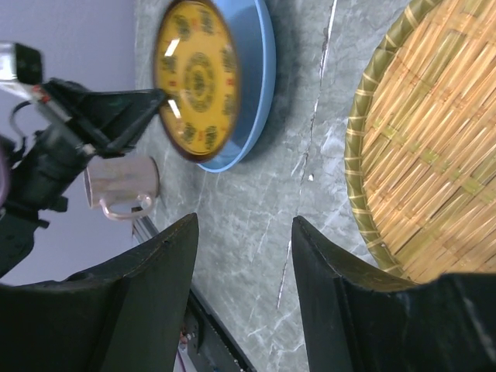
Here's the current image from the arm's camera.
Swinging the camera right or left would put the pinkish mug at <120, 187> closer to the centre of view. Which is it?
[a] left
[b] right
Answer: a
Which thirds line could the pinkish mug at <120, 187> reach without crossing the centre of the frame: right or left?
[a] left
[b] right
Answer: a
